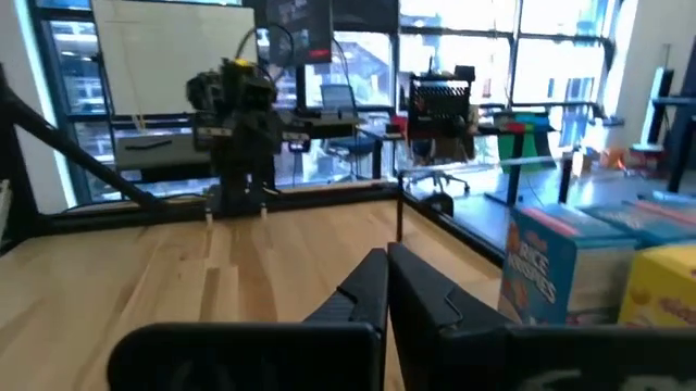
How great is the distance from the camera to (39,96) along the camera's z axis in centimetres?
271.8

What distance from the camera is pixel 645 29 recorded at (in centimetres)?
412.1

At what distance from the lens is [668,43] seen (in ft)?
13.19

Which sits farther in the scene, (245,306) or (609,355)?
(245,306)

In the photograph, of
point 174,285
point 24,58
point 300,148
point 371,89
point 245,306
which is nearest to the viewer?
point 245,306

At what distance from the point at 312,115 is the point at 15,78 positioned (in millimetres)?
2820

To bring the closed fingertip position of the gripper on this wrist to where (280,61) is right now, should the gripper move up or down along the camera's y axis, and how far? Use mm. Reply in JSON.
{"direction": "up", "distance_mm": 603}

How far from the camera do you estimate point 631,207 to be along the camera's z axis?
0.829 feet

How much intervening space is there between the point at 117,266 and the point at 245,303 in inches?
9.39

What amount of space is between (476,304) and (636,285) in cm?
18.0

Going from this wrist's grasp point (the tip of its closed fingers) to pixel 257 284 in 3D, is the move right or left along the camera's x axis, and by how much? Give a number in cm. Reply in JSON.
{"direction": "left", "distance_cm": 14.4}

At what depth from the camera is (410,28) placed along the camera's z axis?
12.180 feet

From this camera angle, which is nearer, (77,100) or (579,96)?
(77,100)

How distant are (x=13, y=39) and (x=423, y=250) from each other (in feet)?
11.46

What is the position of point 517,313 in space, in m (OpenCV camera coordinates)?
(0.123, 0.089, 0.267)

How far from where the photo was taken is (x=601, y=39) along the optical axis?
14.099 ft

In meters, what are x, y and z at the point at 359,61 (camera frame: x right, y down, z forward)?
(0.044, -1.418, 3.694)

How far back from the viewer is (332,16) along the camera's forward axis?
1150 mm

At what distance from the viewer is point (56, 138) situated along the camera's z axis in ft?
2.00

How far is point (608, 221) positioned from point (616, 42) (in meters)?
5.48

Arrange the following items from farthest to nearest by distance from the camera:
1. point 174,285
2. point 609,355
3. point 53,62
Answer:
point 53,62 > point 174,285 > point 609,355

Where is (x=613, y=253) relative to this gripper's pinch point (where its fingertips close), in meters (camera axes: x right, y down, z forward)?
(0.142, 0.015, 0.097)

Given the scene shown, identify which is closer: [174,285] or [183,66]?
[174,285]

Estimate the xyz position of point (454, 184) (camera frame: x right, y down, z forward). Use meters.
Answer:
(1.068, -0.135, 3.822)

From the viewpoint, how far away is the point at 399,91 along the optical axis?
3.78 meters

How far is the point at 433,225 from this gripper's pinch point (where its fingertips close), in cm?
59.3

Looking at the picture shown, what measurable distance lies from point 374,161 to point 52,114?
2.68 metres
